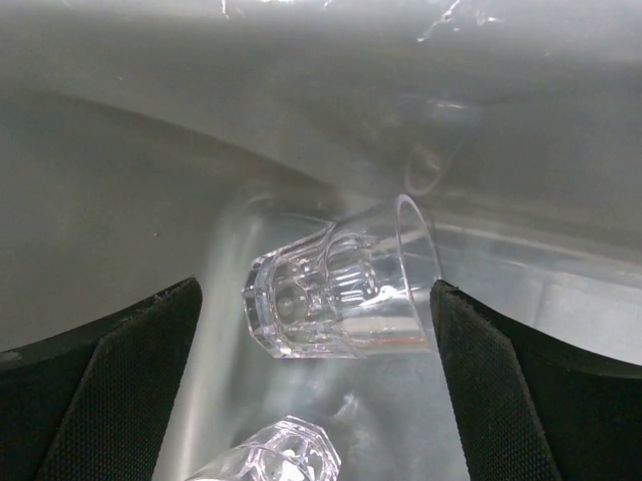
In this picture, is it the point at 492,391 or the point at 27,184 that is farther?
the point at 27,184

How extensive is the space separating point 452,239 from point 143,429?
0.14 meters

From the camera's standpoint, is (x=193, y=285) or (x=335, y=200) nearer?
(x=193, y=285)

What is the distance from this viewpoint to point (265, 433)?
0.21 m

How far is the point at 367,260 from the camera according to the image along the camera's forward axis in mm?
188

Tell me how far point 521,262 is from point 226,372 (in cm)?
16.1

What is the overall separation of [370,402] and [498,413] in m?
0.11

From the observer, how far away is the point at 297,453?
0.664 feet

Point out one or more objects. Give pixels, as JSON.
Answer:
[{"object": "faceted clear cup", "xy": [341, 290]}]

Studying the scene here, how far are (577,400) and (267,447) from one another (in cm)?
18.4

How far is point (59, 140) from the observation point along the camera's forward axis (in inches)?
4.48

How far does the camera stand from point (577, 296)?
0.17m

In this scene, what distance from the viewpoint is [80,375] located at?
78 millimetres

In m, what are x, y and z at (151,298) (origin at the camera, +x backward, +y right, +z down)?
(-0.119, -0.054, 0.018)

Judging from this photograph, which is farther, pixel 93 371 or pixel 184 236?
pixel 184 236

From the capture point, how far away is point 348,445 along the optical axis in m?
0.20

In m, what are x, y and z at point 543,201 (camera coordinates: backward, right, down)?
(-0.167, 0.091, -0.015)

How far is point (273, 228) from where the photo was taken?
20.8cm
